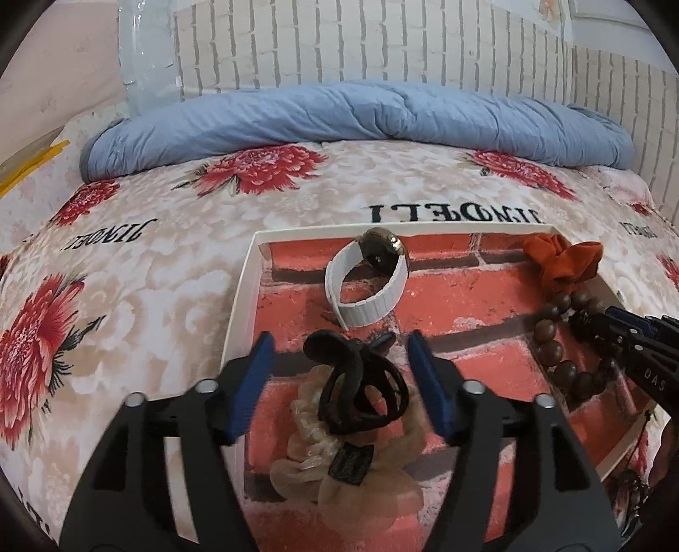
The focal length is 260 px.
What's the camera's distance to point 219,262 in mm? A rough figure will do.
231 millimeters
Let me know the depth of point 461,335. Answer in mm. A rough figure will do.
167 millimeters
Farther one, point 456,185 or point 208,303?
Point 456,185
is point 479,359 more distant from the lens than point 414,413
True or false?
True
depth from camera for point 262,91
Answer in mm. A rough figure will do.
560 millimeters
